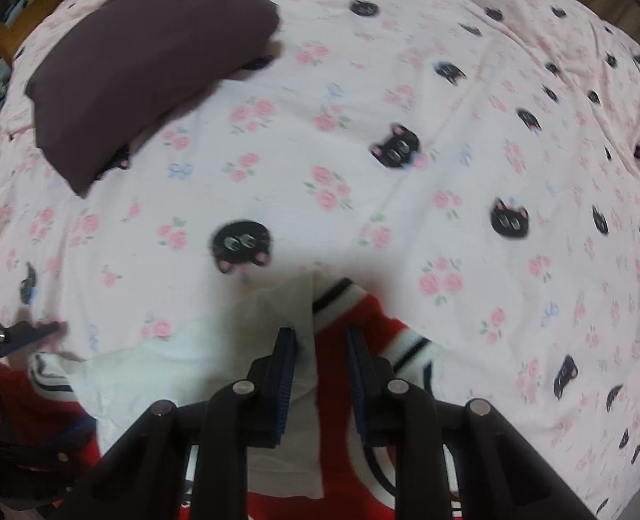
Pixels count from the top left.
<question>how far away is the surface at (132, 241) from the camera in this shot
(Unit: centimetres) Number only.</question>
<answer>13.4</answer>
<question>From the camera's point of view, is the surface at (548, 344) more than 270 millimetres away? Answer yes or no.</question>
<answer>no</answer>
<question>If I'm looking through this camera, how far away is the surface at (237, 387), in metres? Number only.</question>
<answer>0.075</answer>
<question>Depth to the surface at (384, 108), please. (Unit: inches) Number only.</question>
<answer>6.4</answer>
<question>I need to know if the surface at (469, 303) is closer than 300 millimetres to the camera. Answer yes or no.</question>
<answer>yes</answer>
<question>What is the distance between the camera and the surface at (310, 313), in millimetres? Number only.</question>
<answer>123</answer>
